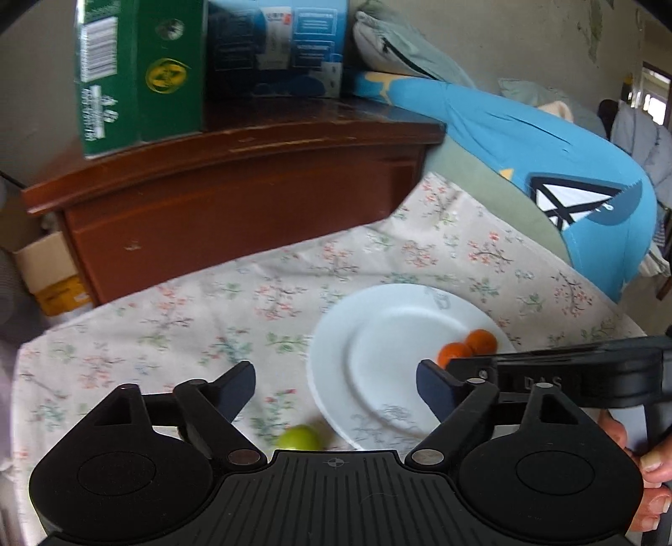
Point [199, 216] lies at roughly 0.292m from the camera.
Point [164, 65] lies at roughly 0.174m from the camera.
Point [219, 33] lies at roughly 0.359m from the camera.
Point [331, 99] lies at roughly 0.443m from the camera.
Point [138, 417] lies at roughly 0.067m from the camera.
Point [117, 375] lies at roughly 0.235m from the camera.
